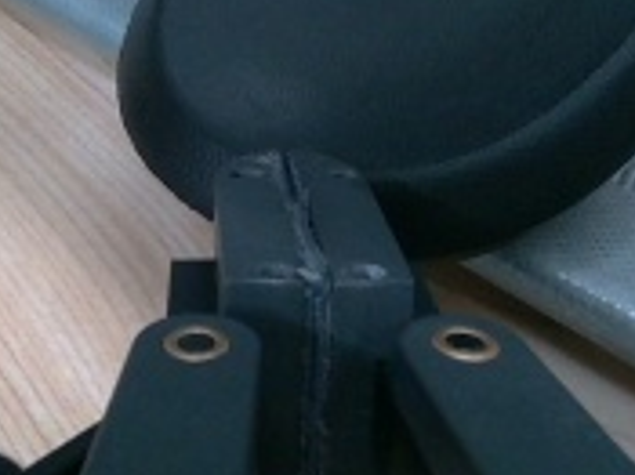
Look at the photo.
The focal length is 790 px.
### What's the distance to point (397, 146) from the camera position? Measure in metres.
~0.110 m

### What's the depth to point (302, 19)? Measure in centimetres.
~12.1 cm

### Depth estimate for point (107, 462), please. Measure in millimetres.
~56 mm

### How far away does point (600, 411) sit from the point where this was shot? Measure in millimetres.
~128 mm

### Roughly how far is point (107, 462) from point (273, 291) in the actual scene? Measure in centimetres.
~2.4 cm

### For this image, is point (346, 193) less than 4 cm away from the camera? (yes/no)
No

